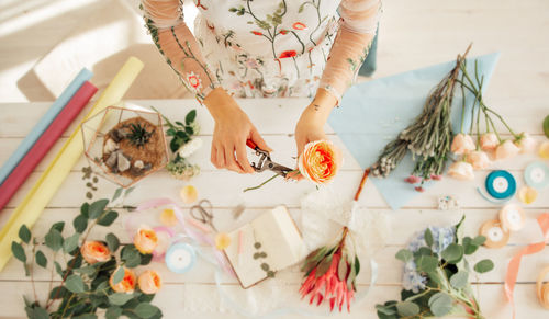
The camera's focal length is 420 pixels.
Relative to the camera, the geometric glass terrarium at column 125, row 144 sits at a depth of 95.7 cm.
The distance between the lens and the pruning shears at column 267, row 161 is 71.7 cm.
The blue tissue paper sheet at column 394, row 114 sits 103.2 cm from the camera.
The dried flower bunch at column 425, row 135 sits 96.3 cm from the camera.
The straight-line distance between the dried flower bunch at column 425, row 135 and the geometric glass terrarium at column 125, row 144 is 68.9 cm.
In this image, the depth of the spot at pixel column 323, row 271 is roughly 88.3 cm.
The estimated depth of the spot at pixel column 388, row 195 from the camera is 96.2 cm.
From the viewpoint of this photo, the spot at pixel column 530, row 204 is 95.6 cm away.
